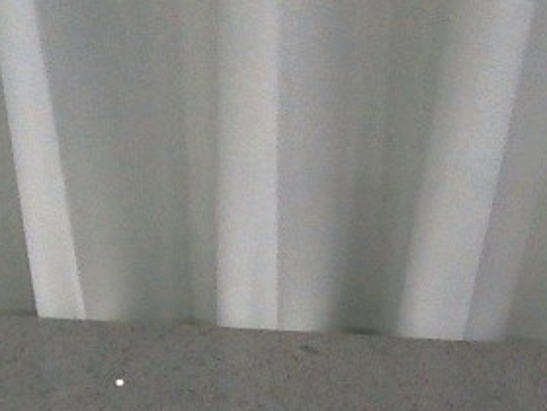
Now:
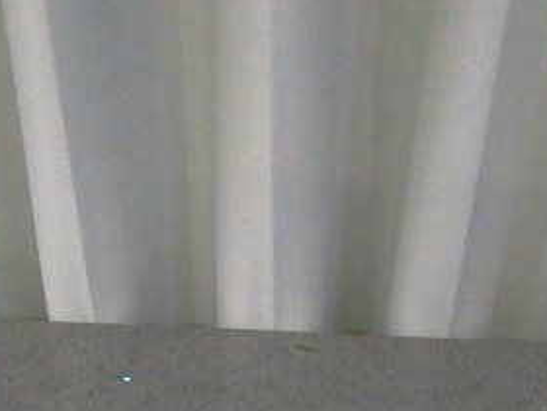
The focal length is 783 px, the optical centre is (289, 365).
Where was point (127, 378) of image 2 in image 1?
[120, 382]
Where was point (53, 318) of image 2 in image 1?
[42, 313]
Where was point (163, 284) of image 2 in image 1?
[159, 279]
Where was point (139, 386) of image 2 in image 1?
[132, 391]
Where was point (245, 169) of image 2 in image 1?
[248, 158]
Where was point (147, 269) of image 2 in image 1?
[143, 263]
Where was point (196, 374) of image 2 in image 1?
[193, 379]
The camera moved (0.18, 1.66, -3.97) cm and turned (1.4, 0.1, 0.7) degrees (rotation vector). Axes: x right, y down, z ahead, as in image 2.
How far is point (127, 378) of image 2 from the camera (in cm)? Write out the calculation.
Same point in image 1: (120, 382)
Lens distortion: small
With the camera's turn undone = (120, 382) rotated by (-1.4, -0.1, -0.7) degrees = (119, 403)
Parallax in y = 403 − 378 = 25 px
Pixels from centre = 403 − 365 = 38 px
Depth = (focal length × move down − pixels from centre × move ahead) / parallax = (783 × 1.66 − 38 × (-3.97)) / 25 = (1299.78 − (-150.86)) / 25 = 1450.64 / 25 = 58.0 cm
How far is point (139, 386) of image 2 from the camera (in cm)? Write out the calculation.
Same point in image 1: (132, 391)
Lens distortion: small
With the camera's turn undone = (132, 391) rotated by (-1.4, -0.1, -0.7) degrees = (131, 412)
Parallax in y = 412 − 386 = 26 px
Pixels from centre = 412 − 365 = 47 px
Depth = (focal length × move down − pixels from centre × move ahead) / parallax = (783 × 1.66 − 47 × (-3.97)) / 26 = (1299.78 − (-186.59)) / 26 = 1486.37 / 26 = 57.2 cm
